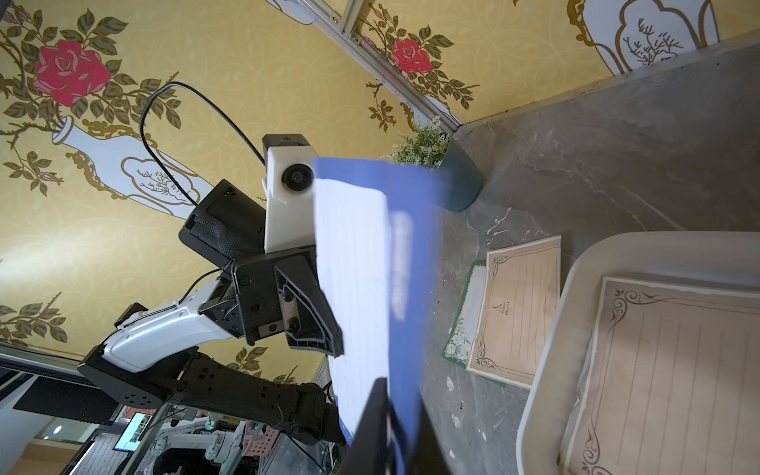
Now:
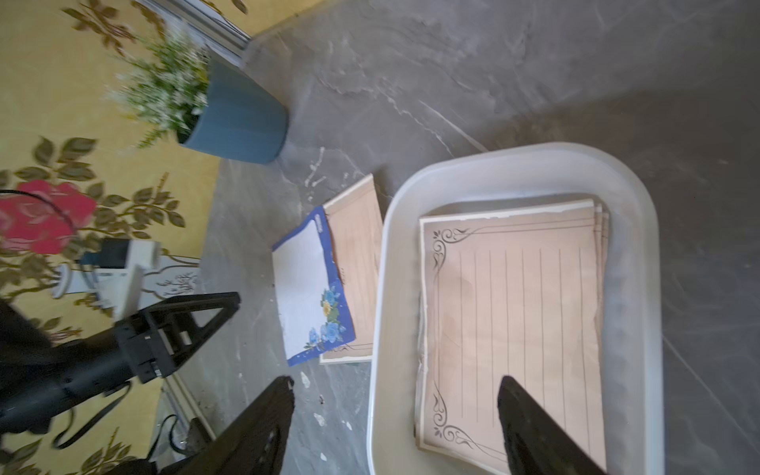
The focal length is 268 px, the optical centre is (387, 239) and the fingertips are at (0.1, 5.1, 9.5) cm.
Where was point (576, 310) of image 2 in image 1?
out of view
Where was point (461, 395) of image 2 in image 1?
[621, 442]
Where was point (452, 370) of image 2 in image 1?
[613, 416]
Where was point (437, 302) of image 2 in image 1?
[608, 350]
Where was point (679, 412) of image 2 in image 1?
out of view
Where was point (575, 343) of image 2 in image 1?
out of view
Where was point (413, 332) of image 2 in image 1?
[576, 370]
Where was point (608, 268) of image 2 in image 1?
out of view
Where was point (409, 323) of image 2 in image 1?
[573, 361]
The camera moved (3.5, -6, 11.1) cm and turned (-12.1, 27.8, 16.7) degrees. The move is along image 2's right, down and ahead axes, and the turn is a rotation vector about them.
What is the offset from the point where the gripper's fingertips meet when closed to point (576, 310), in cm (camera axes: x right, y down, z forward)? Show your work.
Match in image 1: out of view, so can't triangulate
Estimated depth ≈ 18.3 cm
Right of the camera ≈ 12.8 cm
Down from the camera ≈ 4.5 cm
From the fingertips = (right, down, depth) - fingertips = (12.8, 4.5, 18.3) - (0.1, 5.1, 9.5) = (12.7, -0.6, 8.8) cm
Between the fingers? no
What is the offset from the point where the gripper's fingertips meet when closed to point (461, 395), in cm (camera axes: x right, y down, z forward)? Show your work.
Match in image 1: (621, 442)
Lens distortion: small
With the camera's turn undone = (621, 442) rotated by (12.1, -27.8, -16.7) degrees = (465, 294)
Disparity in y = 294 - 395 = -101 px
Pixels from centre = 294 - 239 = 55 px
Depth = (focal length * move down - pixels from centre * move ahead) / disparity = (268 * (-6) - 55 * 11.1) / (-101) = (-1608 - 610.5) / (-101) = -2218.5 / (-101) = 22.0 cm
Right of the camera ≈ 6.0 cm
Down from the camera ≈ 12.0 cm
From the fingertips = (right, down, depth) - fingertips = (6.0, 12.0, 22.0) - (0.1, 5.1, 9.5) = (5.9, 6.9, 12.5) cm
Between the fingers? no
